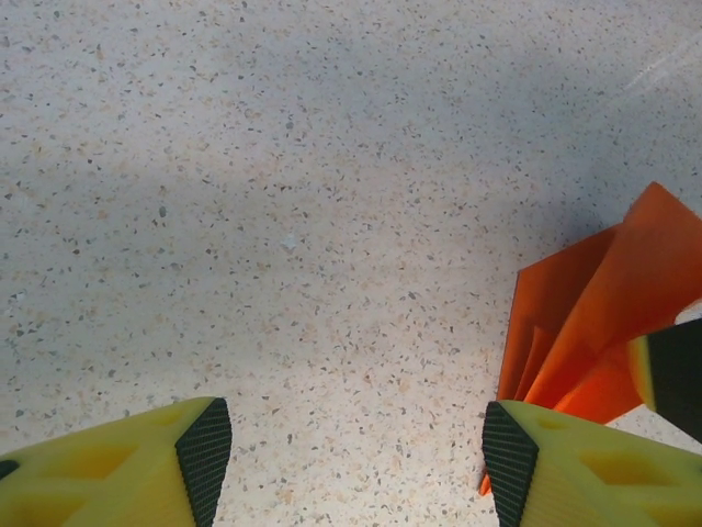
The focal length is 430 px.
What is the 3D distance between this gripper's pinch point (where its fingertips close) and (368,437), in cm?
12.8

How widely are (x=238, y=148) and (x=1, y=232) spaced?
114 mm

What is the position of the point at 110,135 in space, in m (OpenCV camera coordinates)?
(-0.120, -0.064, 0.211)

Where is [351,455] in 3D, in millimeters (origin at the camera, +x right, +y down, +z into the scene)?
(0, 92, 205)

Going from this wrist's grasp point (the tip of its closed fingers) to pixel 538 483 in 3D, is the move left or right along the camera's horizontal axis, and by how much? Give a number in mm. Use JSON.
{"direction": "right", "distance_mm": 28}

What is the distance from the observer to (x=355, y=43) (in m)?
0.274

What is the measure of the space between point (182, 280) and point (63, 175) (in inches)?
2.95

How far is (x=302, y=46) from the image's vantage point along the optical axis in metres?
0.261

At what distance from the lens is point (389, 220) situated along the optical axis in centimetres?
24.6

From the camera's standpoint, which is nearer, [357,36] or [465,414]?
[465,414]

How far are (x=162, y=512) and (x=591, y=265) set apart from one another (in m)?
0.284

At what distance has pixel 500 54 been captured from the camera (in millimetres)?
312

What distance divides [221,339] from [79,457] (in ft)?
0.444

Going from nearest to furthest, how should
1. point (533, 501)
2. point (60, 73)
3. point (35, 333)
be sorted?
point (533, 501) → point (35, 333) → point (60, 73)

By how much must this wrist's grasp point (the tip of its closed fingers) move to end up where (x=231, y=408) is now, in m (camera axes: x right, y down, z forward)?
(-0.056, 0.033, 0.102)

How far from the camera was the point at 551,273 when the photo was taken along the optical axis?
0.269 meters

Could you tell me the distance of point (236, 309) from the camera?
0.680ft

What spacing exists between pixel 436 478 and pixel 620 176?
25.6cm

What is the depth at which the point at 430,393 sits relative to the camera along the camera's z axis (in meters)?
0.225

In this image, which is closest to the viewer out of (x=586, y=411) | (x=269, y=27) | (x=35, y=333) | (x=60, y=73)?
(x=35, y=333)

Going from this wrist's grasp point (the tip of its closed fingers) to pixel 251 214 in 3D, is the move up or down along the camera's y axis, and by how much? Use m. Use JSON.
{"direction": "up", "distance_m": 0.059}

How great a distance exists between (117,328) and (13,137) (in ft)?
0.339

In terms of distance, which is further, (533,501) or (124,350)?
(124,350)

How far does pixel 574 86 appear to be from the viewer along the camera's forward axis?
1.075ft

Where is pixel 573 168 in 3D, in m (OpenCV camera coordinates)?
(0.159, -0.067, 0.303)

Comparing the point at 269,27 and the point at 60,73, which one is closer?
the point at 60,73

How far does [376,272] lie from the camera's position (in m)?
0.235
